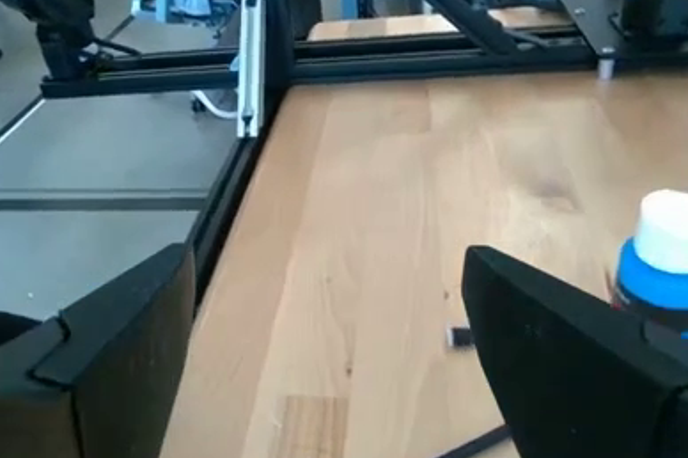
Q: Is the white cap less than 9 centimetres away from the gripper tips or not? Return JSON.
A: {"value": false}
